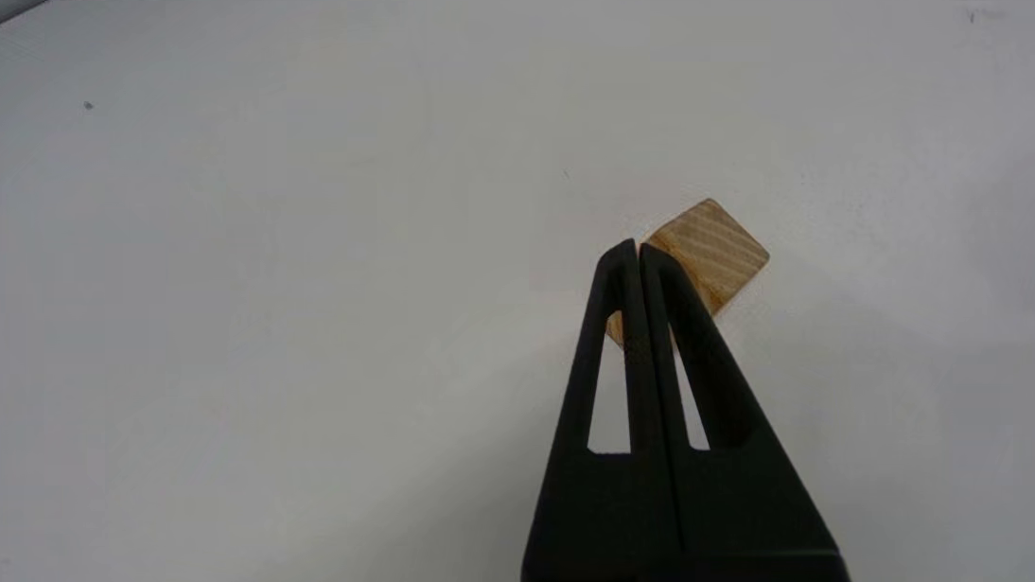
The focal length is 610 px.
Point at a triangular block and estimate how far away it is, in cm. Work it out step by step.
Pixel: (711, 251)
Edge pixels: (674, 218), (743, 287)
Apparent span = sqrt((743 - 674)**2 + (287 - 218)**2) = 98 px
Physical span ~ 2.8 cm
Distance from the camera = focal length * physical span / apparent span = 610 * 2.8 / 98 = 17.4 cm
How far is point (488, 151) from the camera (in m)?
0.184
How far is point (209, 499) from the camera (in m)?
0.169
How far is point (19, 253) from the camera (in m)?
0.184
